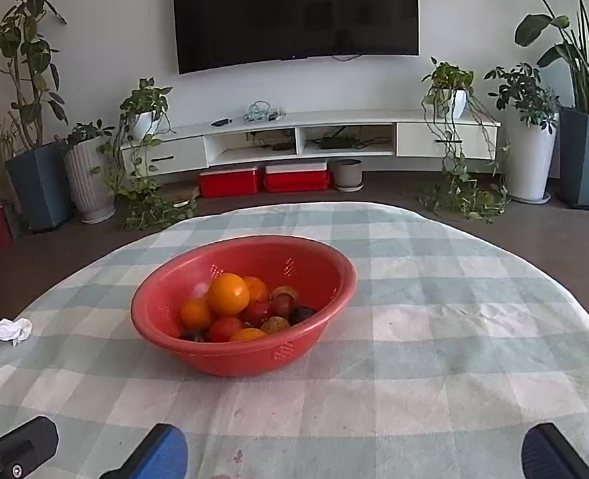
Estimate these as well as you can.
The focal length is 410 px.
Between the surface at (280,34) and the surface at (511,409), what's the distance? 2.2 meters
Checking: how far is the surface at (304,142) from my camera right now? 2.2 meters
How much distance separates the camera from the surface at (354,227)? 0.6 meters
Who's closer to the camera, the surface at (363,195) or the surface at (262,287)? The surface at (262,287)
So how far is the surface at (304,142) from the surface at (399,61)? 0.7 meters
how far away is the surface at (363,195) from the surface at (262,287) 1.8 meters
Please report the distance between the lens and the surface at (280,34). 2.1 meters
